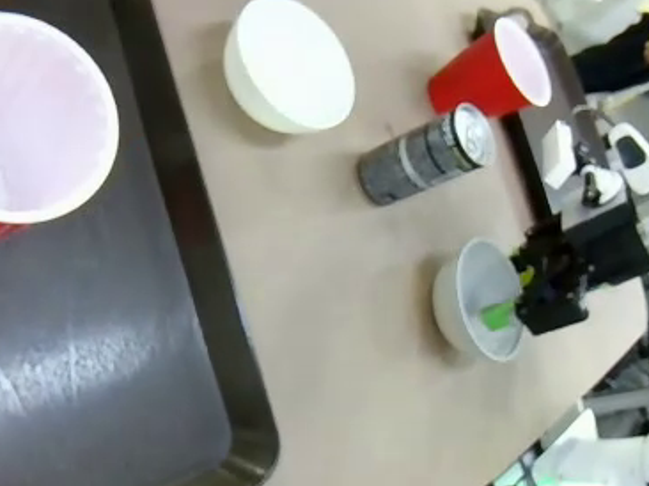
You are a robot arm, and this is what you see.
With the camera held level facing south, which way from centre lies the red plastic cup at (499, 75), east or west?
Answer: West.
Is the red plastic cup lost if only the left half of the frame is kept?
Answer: Yes.
